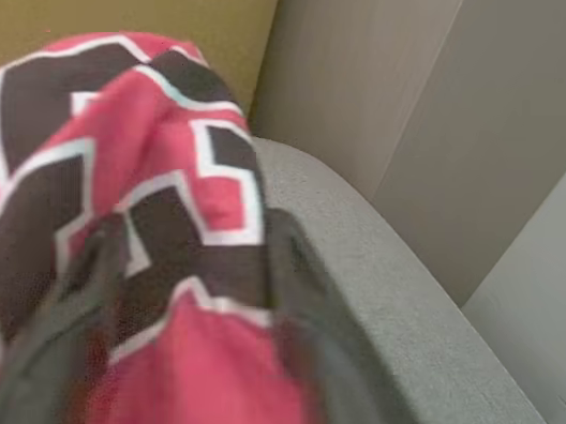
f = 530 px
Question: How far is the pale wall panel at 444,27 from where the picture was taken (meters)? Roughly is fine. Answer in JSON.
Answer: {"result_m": 0.35}

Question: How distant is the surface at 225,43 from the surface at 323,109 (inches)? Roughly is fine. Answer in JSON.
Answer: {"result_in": 4}

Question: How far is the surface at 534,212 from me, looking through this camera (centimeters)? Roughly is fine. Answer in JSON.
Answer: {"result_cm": 58}

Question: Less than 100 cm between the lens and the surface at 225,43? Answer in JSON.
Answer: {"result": true}

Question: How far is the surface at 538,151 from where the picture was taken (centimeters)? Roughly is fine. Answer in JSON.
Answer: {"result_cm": 50}

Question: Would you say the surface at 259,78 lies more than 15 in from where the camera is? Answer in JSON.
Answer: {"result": true}

